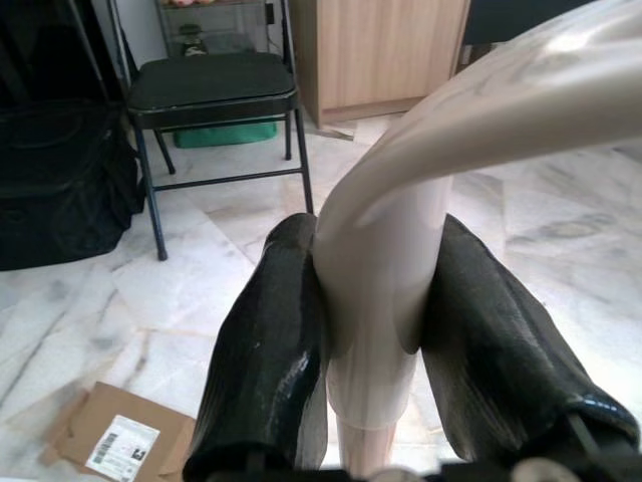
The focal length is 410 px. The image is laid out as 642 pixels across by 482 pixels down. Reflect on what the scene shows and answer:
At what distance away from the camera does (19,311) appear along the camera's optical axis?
0.917 m

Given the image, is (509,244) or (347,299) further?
(509,244)

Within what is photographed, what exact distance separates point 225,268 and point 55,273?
41.6cm

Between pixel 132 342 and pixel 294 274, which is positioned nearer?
pixel 294 274

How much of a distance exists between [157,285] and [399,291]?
1000mm

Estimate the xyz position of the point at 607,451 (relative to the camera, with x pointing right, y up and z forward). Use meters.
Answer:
(0.045, -0.034, 0.063)

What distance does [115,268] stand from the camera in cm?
101.4

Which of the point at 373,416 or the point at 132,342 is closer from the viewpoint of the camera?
the point at 373,416

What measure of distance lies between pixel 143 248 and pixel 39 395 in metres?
0.403

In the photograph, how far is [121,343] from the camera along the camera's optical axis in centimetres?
86.4

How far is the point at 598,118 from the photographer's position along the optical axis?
2.47 inches

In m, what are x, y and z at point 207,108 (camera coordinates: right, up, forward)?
(-0.236, 0.260, 0.845)

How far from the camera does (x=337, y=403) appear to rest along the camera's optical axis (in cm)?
8.8

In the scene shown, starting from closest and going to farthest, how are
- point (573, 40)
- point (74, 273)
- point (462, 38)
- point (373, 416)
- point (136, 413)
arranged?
point (573, 40) < point (373, 416) < point (136, 413) < point (74, 273) < point (462, 38)

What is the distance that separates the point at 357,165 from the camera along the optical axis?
0.200 ft

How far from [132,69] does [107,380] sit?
0.711m

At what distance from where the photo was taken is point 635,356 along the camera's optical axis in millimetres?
851

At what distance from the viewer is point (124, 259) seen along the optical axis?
1.038 m

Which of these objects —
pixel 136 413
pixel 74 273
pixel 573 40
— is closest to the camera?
pixel 573 40

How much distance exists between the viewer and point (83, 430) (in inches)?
28.44

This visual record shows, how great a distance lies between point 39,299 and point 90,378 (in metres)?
0.271

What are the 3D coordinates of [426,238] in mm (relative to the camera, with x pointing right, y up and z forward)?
(16, -1, 62)

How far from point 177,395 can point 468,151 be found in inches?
33.45
